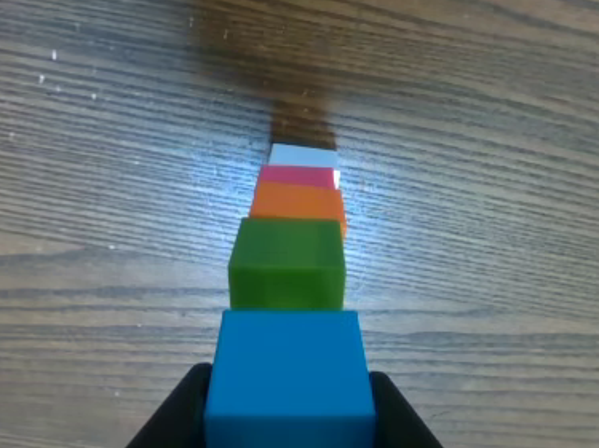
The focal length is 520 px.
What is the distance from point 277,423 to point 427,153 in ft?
0.504

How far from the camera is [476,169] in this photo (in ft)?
0.690

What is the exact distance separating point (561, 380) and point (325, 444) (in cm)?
21.7

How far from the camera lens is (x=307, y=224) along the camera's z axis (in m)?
0.129

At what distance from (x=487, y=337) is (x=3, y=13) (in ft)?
0.783

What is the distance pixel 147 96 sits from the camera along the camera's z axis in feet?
0.653

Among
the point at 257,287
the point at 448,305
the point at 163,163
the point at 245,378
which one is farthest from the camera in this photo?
the point at 448,305

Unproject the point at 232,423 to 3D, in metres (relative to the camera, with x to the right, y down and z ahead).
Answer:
(-0.010, 0.030, 0.077)

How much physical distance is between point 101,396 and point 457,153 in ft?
0.671

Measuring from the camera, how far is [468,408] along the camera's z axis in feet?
0.847

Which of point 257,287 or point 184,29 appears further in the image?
point 184,29

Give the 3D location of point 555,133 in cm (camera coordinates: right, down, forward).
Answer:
(9.8, -3.5, 20.4)

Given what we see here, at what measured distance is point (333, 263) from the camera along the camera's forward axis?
113 millimetres

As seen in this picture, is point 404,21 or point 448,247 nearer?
point 404,21

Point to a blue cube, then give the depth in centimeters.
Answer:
[289, 383], 8.1 centimeters

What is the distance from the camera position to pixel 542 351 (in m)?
0.244

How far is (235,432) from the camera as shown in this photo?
0.252 feet

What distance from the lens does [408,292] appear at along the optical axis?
0.763ft
